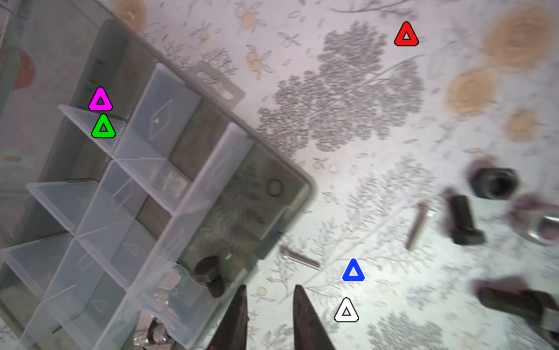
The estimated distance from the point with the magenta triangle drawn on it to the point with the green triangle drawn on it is 26 mm.
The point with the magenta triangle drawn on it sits 171 mm from the camera.
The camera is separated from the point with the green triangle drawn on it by 165 mm.
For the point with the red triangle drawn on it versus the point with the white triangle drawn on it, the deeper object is the point with the white triangle drawn on it.
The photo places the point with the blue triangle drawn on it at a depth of 165 mm.
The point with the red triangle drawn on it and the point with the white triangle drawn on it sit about 208 mm from each other.
